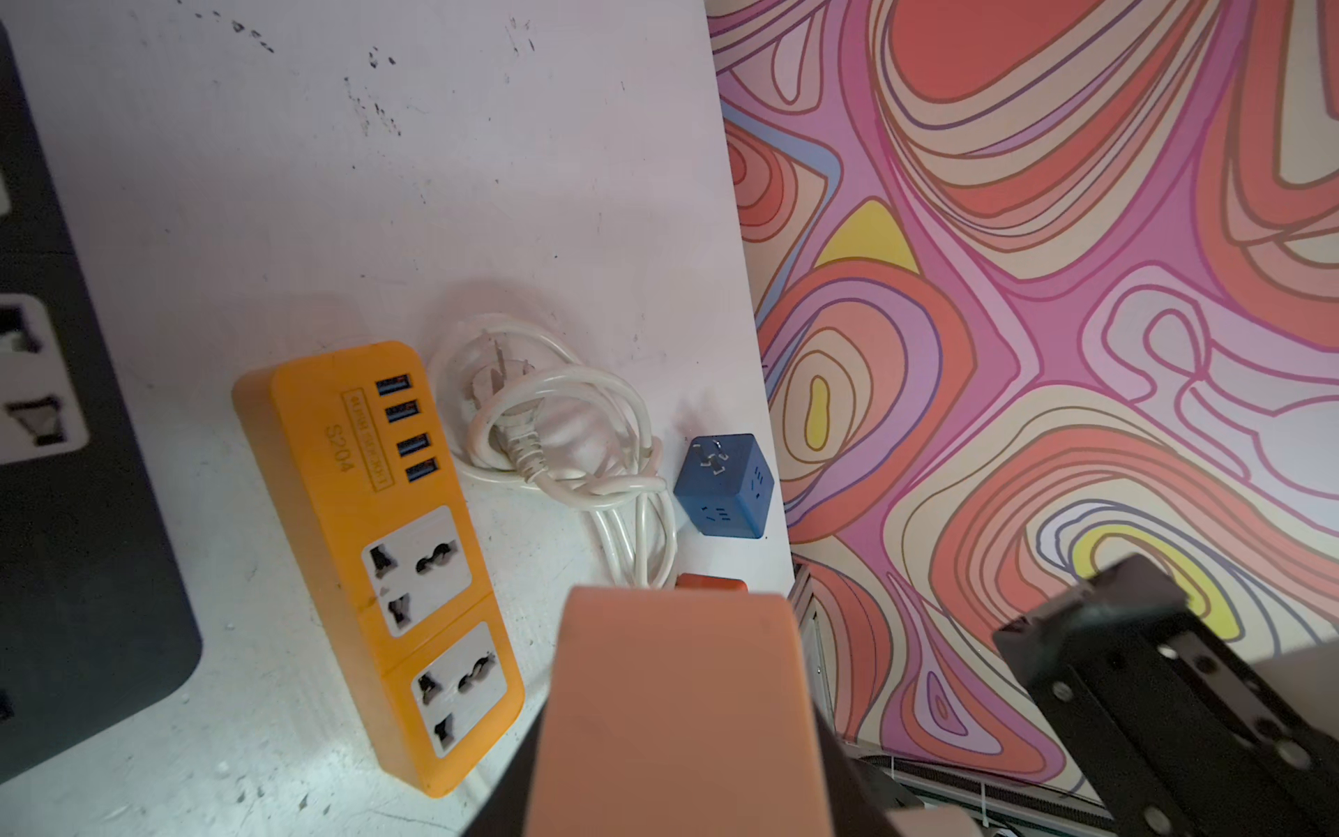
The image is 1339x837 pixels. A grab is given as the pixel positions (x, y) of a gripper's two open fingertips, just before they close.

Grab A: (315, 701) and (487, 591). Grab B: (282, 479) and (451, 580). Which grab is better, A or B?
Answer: A

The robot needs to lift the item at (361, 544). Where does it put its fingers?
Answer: [[266, 648], [467, 489]]

